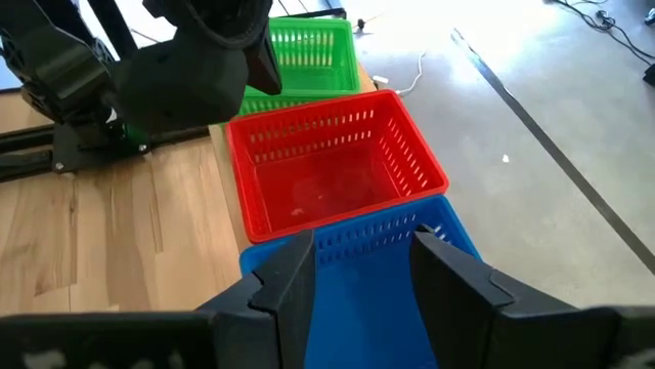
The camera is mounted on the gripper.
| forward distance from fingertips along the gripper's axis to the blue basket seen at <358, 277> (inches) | 5.3 |
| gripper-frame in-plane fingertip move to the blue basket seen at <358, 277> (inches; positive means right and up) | (0.3, -4.4) |
